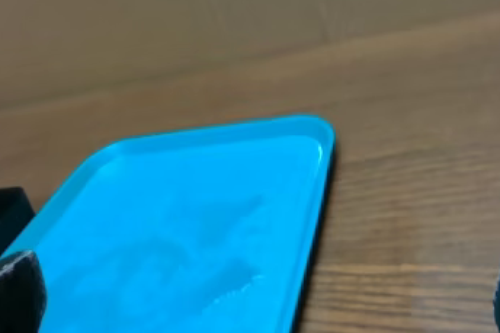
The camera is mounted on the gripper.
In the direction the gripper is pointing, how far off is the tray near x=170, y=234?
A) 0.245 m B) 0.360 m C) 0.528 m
A)
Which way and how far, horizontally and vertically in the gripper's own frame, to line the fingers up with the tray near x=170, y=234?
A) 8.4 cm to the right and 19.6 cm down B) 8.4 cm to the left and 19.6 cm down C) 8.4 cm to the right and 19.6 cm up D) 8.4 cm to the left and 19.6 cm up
B)
